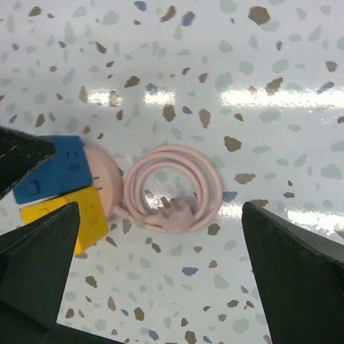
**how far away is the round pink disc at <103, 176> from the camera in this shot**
31.8 centimeters

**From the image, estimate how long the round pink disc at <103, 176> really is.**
7.5 centimeters

